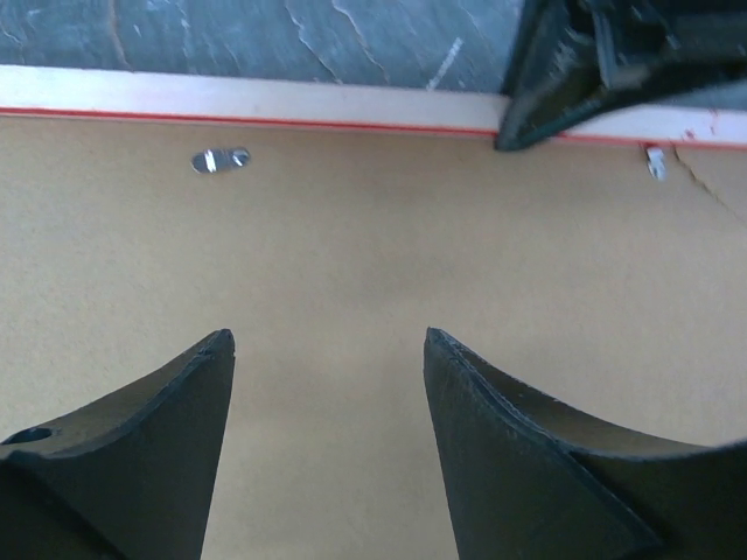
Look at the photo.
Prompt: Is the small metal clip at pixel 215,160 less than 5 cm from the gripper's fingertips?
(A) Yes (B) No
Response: (B) No

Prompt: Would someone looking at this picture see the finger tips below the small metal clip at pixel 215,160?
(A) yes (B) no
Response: (A) yes

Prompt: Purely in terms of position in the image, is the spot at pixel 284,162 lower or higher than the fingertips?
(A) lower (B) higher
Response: (B) higher

